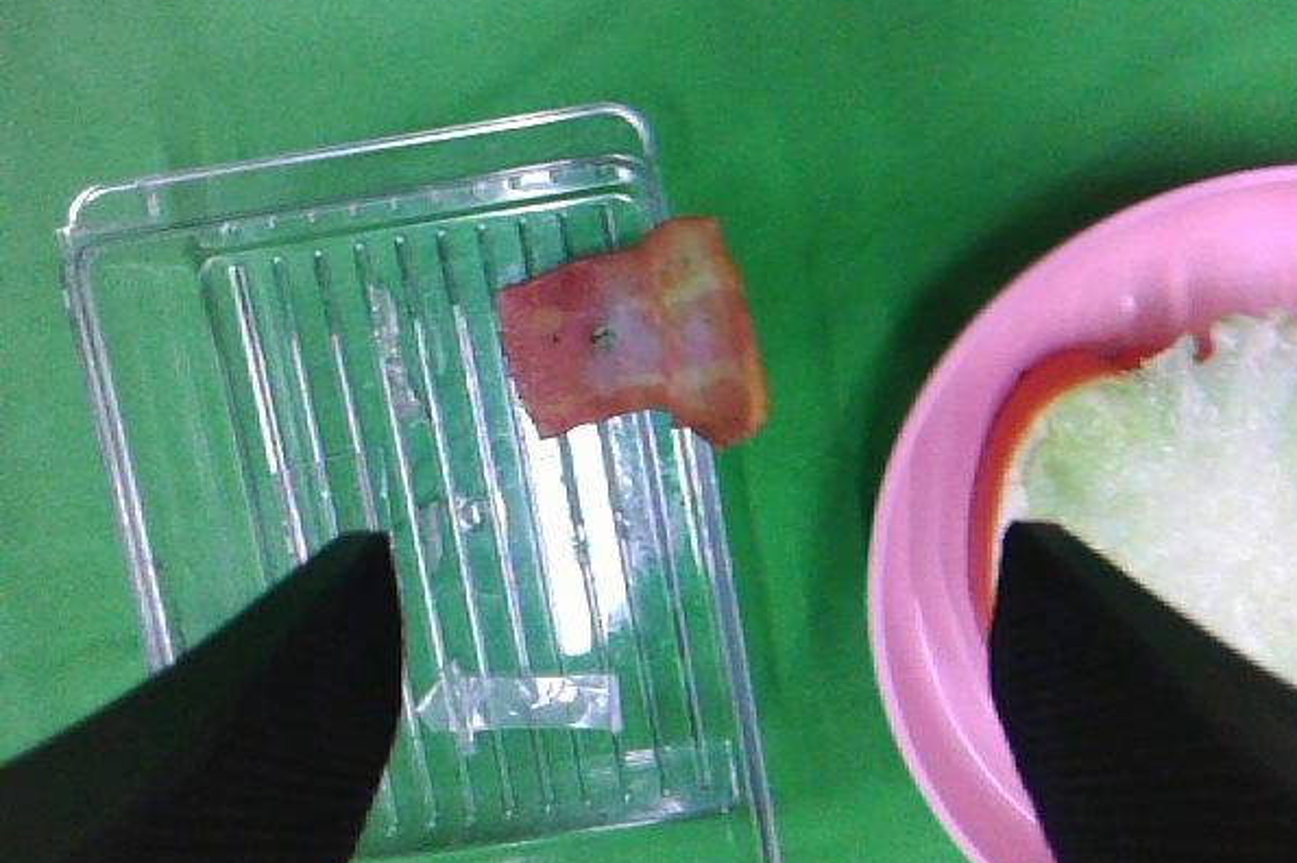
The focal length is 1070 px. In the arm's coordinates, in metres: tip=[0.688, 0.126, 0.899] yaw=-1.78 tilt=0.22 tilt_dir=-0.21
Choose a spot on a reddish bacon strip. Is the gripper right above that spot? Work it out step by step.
Reddish bacon strip: at (633, 330)
Going straight down, the gripper lands at: (682, 411)
Offset right in the picture ~ -0.011 m
Offset up in the picture ~ 0.006 m
Picture right, in the arm's axes = (cos(yaw), sin(yaw)) = (cos(-1.78), sin(-1.78)) = (-0.208, -0.978)
Picture up, in the arm's axes = (-sin(yaw), cos(yaw)) = (0.978, -0.208)
Move = offset right * picture right + offset up * picture up = -0.011 * (-0.208, -0.978) + 0.006 * (0.978, -0.208) = (0.008, 0.010) m
Target = tip + move = (0.688, 0.126) + (0.008, 0.010) = (0.696, 0.136) m
Distance to move = sqrt(0.008**2 + 0.010**2) = 0.013 m
Lined up (within 0.02 m)? 0.013 < 0.02, so yes
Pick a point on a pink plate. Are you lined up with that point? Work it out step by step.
Pink plate: at (1295, 238)
Going straight down, the gripper lands at: (682, 411)
Offset right in the picture ~ 0.148 m
Offset up in the picture ~ 0.035 m
Picture right, in the arm's axes = (cos(yaw), sin(yaw)) = (cos(-1.78), sin(-1.78)) = (-0.208, -0.978)
Picture up, in the arm's axes = (-sin(yaw), cos(yaw)) = (0.978, -0.208)
Move = offset right * picture right + offset up * picture up = 0.148 * (-0.208, -0.978) + 0.035 * (0.978, -0.208) = (0.003, -0.152) m
Target = tip + move = (0.688, 0.126) + (0.003, -0.152) = (0.691, -0.026) m
Distance to move = sqrt(0.003**2 + (-0.152)**2) = 0.152 m
Lined up (within 0.02 m)? 0.152 >= 0.02, so no
